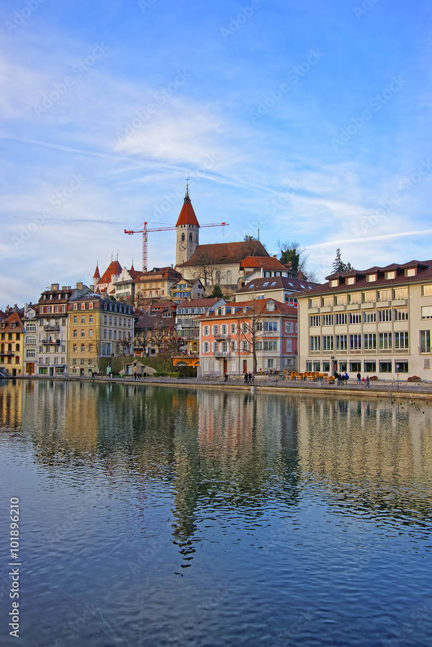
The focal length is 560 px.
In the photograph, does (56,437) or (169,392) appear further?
(169,392)

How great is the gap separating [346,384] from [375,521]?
42.8m

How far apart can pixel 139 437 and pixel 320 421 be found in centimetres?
1106

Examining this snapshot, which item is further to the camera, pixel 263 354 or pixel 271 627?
pixel 263 354

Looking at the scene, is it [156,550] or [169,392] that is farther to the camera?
[169,392]

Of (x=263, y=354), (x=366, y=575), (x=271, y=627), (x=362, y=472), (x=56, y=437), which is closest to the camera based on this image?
(x=271, y=627)

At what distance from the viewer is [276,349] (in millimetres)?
73812

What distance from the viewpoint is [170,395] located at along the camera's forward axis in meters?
56.3

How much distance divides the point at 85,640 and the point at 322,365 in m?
59.9

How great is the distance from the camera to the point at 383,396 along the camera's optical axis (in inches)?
1875

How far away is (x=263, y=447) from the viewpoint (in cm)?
2334

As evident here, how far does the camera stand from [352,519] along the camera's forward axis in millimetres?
13859

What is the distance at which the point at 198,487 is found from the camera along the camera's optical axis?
1666cm

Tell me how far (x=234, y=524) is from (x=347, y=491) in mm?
4358

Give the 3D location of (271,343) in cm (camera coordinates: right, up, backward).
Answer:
(726, -261, -7438)

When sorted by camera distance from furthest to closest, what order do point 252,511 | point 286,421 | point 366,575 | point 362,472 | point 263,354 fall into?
point 263,354, point 286,421, point 362,472, point 252,511, point 366,575

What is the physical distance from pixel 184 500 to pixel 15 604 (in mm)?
6118

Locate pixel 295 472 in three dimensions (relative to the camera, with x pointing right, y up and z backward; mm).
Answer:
(2632, -4932, -18625)

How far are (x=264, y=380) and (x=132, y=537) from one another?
55.1 metres

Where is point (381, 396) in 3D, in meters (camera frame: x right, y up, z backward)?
(14.00, -6.23, -47.78)

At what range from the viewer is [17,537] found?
497 inches

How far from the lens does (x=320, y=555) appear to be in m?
11.8

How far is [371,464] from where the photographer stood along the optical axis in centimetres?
1983
